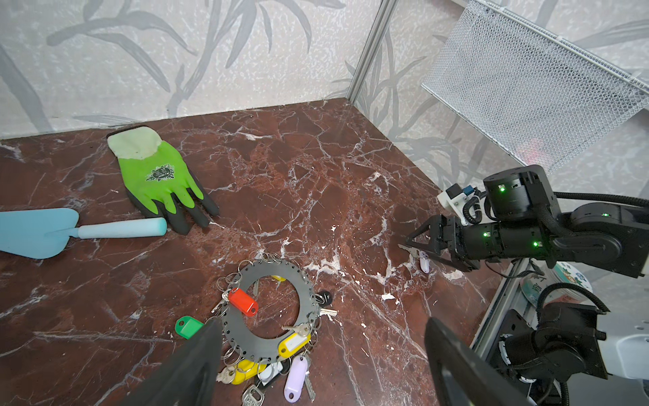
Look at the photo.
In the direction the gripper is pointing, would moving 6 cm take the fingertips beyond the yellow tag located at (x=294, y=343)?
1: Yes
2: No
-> 2
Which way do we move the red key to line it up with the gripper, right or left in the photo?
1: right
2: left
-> 1
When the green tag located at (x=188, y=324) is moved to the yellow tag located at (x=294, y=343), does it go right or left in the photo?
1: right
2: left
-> 1
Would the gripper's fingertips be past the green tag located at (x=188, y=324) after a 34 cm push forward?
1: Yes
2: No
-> 1
